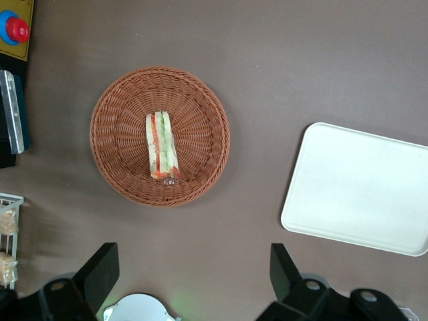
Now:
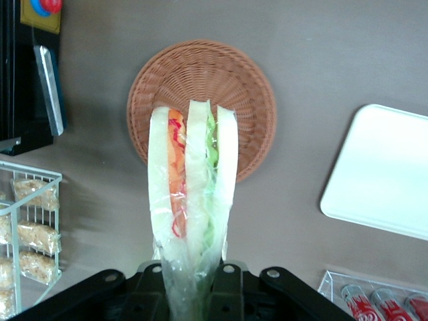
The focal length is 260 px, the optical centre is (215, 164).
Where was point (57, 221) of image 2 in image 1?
[15, 246]
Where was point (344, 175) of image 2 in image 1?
[300, 189]
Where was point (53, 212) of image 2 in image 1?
[11, 236]
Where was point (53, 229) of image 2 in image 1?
[9, 255]
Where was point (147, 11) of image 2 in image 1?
[111, 42]
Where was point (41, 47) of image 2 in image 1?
[5, 71]
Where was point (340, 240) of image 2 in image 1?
[303, 255]
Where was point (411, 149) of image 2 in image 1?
[358, 163]
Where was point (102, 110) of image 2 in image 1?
[67, 133]
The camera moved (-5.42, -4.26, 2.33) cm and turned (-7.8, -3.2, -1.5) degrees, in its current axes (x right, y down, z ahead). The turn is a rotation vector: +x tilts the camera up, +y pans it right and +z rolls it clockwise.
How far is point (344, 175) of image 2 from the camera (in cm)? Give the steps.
Same point in image 1: (300, 189)
Lens distortion: small
Without the rotation = (300, 189) rotated by (7.8, 3.2, 1.5) degrees = (316, 156)
Disparity in x = 316 - 344 = -28 px
Pixels from centre = 316 - 215 = 101 px
Depth = (focal length * move right - pixels from centre * move ahead) / disparity = (260 * (-5.42) - 101 * 2.33) / (-28) = (-1409.2 - 235.33) / (-28) = -1644.53 / (-28) = 58.7 cm
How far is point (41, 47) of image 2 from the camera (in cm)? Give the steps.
Same point in image 1: (5, 71)
Lens distortion: small
Without the rotation = (5, 71) rotated by (7.8, 3.2, 1.5) degrees = (19, 28)
Disparity in x = 19 - 41 = -22 px
Pixels from centre = 19 - 215 = -196 px
Depth = (focal length * move right - pixels from centre * move ahead) / disparity = (260 * (-5.42) - (-196) * 2.33) / (-22) = (-1409.2 - (-456.68)) / (-22) = -952.52 / (-22) = 43.3 cm
